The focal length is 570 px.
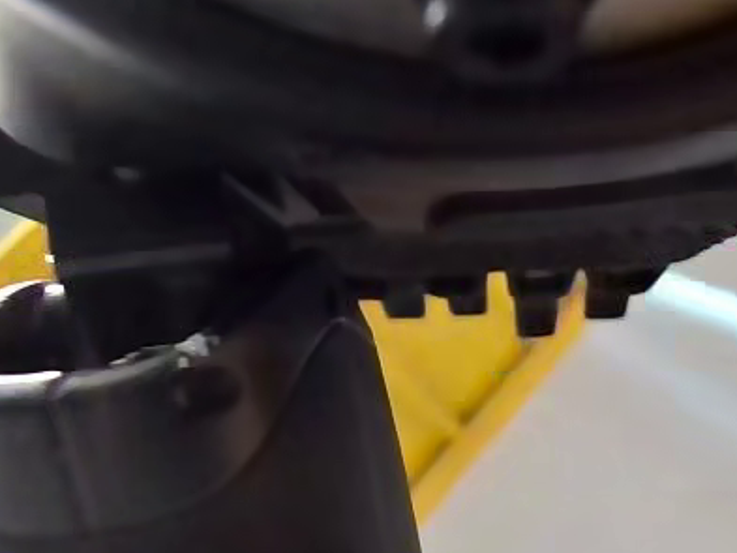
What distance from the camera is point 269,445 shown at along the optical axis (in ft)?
0.20

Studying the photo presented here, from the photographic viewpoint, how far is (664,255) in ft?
0.23

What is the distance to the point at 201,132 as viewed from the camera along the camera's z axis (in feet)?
0.20

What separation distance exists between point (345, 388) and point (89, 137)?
0.04m

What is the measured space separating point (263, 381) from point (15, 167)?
0.04 metres

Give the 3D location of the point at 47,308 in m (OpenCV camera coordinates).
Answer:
(-0.035, 0.004, 0.069)

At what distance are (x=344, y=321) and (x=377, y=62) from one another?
30mm

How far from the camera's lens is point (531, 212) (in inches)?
2.60

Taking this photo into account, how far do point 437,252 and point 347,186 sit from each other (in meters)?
0.02

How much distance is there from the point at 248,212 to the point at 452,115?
0.03 metres

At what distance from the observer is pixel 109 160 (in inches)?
2.63

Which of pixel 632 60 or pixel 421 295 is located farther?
pixel 421 295

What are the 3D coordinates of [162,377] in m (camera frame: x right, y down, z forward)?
(-0.020, 0.010, 0.057)

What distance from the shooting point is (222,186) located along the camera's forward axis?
6.6 centimetres

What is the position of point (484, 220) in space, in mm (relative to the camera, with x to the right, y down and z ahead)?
(14, -7, 67)

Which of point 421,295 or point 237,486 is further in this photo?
point 421,295

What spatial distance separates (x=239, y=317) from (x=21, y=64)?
0.100ft

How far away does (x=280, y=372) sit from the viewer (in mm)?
64

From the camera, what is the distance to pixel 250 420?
0.06 meters

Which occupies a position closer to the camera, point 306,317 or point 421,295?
point 306,317

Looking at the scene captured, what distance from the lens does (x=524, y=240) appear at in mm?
70
